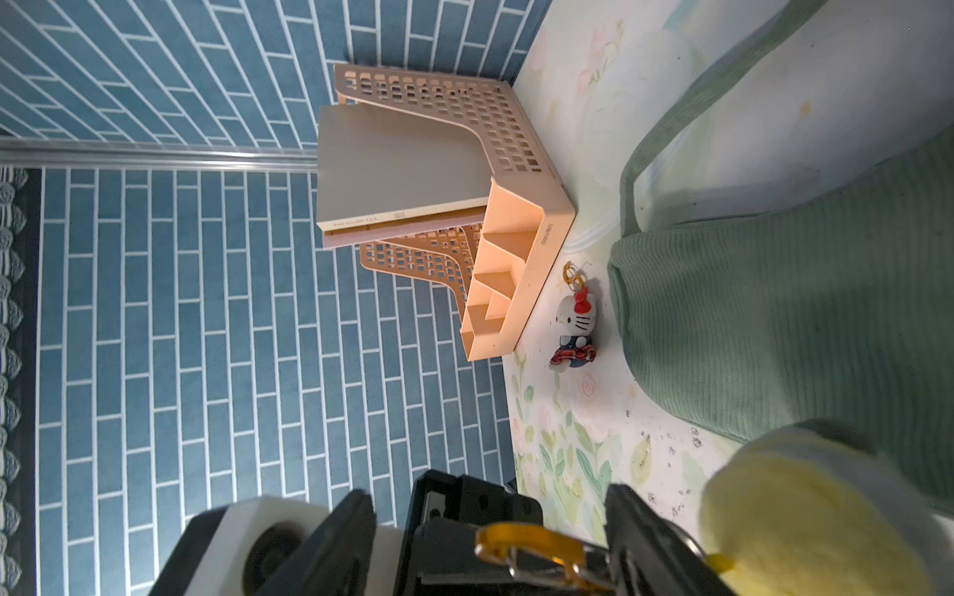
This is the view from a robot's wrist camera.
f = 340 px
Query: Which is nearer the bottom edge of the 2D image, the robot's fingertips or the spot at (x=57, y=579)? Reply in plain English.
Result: The spot at (x=57, y=579) is closer to the bottom edge than the robot's fingertips.
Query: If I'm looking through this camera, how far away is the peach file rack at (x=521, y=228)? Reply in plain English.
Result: About 466 mm from the camera.
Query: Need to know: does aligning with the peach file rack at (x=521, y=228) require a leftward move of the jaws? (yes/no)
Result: No.
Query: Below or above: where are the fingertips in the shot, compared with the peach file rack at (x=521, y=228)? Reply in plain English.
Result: In the shot, the fingertips are below the peach file rack at (x=521, y=228).
